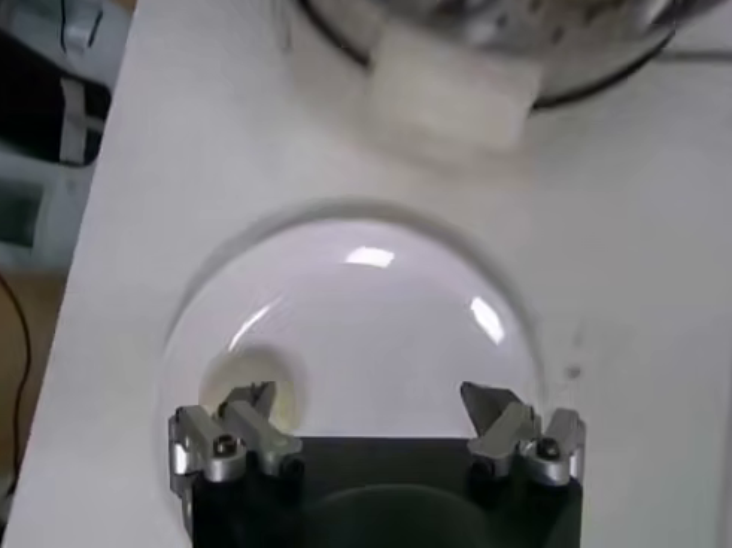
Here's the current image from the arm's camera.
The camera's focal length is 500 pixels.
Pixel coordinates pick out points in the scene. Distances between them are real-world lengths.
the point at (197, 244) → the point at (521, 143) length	30cm.
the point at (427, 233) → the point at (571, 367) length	17cm.
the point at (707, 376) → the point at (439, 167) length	30cm.
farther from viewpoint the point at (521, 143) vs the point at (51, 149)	The point at (51, 149).
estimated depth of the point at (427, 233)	44cm.
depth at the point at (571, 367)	44cm.
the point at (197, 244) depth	42cm.
